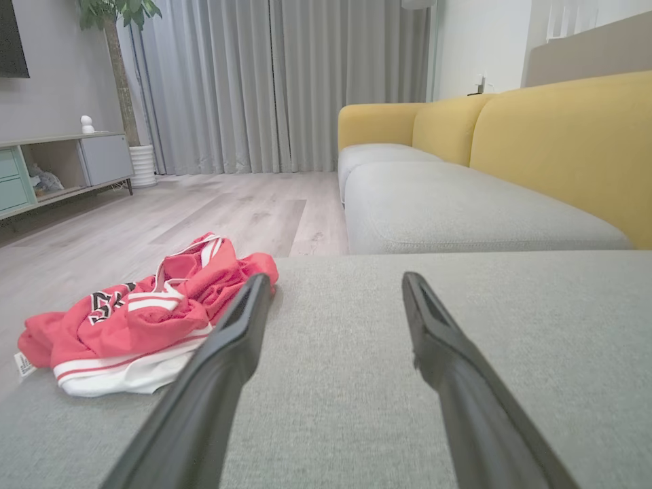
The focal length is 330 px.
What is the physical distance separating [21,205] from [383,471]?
2.325 metres

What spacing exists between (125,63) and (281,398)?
414.8cm

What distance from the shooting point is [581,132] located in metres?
0.873

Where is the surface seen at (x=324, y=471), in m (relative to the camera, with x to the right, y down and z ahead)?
(-0.001, 0.133, 0.186)

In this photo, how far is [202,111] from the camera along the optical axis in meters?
3.585

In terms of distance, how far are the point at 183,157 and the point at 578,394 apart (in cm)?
407.9

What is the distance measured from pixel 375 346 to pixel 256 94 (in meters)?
3.734

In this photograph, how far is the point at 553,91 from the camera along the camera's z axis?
1.044 metres

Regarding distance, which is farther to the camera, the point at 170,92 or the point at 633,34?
the point at 170,92

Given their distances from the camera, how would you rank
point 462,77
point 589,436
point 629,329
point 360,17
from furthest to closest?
1. point 360,17
2. point 462,77
3. point 629,329
4. point 589,436

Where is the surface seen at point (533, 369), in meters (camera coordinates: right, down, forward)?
(0.159, 0.096, 0.242)

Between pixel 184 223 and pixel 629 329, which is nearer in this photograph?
pixel 629 329

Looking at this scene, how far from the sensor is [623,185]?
729mm

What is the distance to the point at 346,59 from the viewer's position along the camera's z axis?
342.7 centimetres

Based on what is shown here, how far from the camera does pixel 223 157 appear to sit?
12.282 ft

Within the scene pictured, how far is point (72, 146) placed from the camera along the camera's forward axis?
2197 millimetres

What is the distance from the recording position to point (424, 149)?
2368 millimetres
